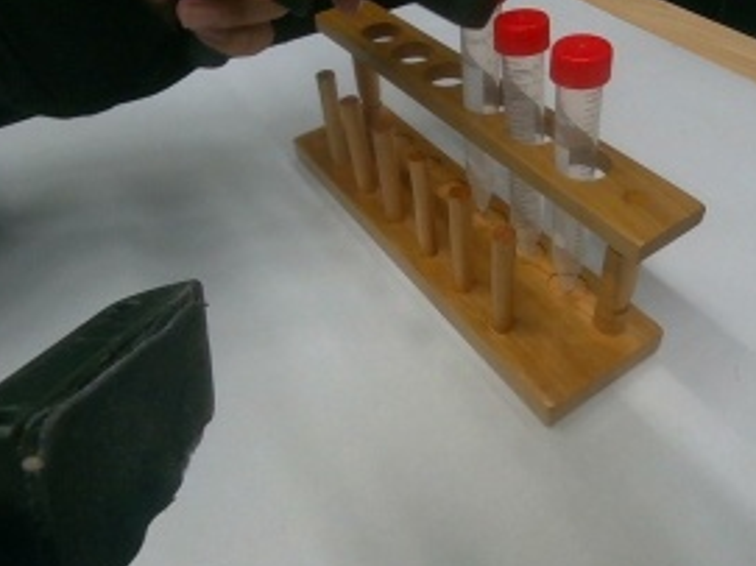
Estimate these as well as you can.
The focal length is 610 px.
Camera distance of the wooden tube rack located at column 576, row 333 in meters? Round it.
0.27
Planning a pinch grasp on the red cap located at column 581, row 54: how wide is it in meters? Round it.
0.02
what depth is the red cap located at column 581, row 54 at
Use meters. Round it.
0.20
